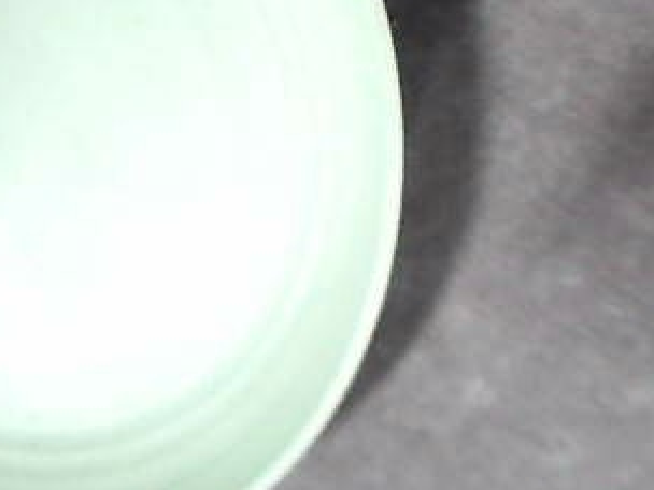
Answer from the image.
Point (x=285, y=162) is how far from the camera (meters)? The range from the camera to point (x=285, y=162) is 0.221 m.
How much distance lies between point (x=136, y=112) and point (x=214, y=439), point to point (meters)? The Euclidean distance from point (x=136, y=112) to point (x=214, y=439) measures 0.078 m.
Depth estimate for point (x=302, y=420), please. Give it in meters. From the lens, point (x=302, y=420) is about 0.206 m away.
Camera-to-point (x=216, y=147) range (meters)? Looking through the camera, point (x=216, y=147) is about 0.226 m away.
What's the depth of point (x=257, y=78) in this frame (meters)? Along the camera's viewing axis, point (x=257, y=78) is 0.220 m out.
